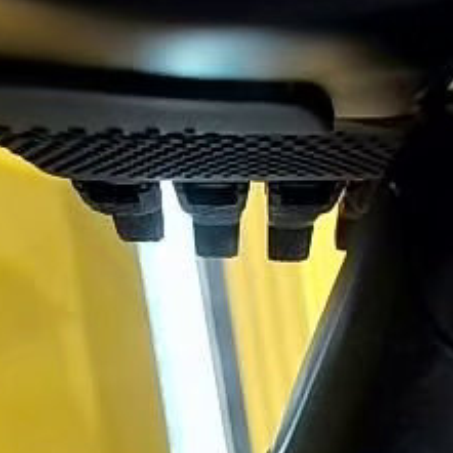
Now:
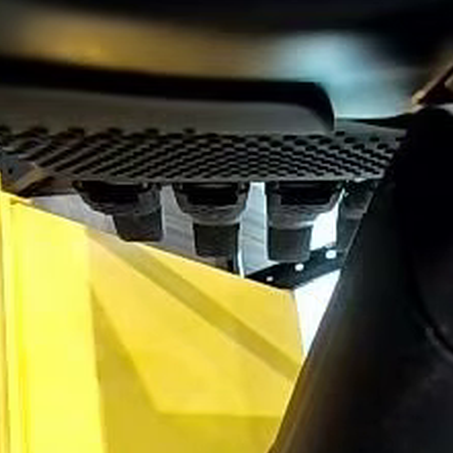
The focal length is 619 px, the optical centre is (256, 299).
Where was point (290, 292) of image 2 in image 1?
hidden
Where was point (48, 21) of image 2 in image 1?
on the gripper
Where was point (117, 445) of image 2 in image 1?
out of view
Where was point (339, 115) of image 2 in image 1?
on the gripper
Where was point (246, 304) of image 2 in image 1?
hidden
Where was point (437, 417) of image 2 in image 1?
on the gripper
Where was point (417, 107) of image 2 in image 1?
on the gripper
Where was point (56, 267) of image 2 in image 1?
out of view
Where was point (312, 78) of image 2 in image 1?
on the gripper
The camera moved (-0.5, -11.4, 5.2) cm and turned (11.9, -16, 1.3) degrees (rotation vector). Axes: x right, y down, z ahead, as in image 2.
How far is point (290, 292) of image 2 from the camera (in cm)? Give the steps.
Match in image 1: hidden, so can't triangulate
Estimated depth: about 85.9 cm
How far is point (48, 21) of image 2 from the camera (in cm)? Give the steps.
Match in image 1: it moves with the camera, so can't triangulate
Estimated depth: about 5.2 cm
